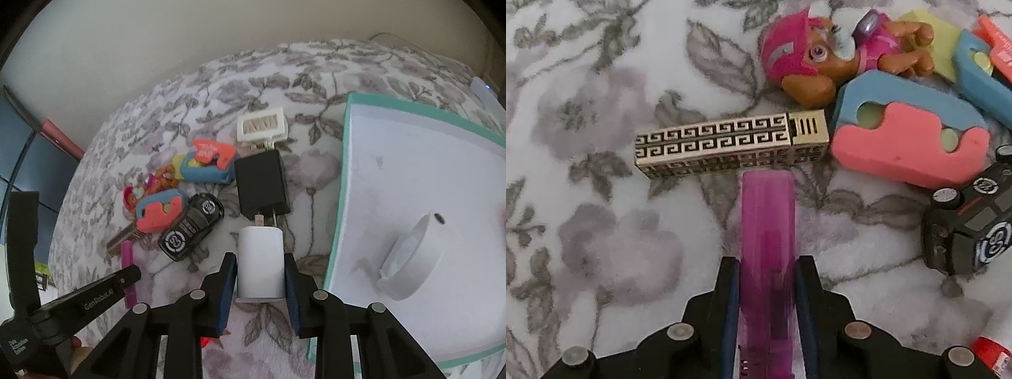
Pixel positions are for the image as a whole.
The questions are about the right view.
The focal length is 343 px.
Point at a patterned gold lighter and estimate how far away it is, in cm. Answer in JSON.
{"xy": [732, 145], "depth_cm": 13.5}
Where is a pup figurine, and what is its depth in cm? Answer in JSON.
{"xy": [821, 58], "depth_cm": 13.4}
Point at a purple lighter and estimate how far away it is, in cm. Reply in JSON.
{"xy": [767, 259], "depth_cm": 11.7}
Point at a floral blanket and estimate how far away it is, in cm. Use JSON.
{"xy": [587, 31], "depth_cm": 17.7}
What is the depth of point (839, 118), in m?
0.13
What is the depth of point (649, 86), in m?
0.16
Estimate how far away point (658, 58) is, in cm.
16.9
